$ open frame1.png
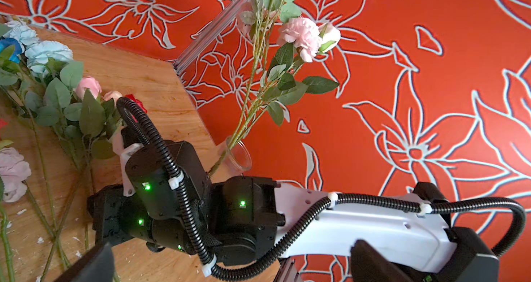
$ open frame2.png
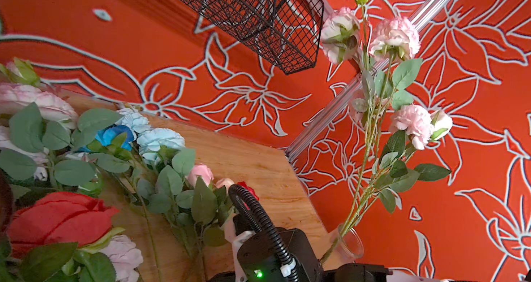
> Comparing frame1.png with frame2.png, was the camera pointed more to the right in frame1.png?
yes
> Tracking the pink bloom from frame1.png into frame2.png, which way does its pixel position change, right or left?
right
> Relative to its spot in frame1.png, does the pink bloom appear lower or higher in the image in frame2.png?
lower
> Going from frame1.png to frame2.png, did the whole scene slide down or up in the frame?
down
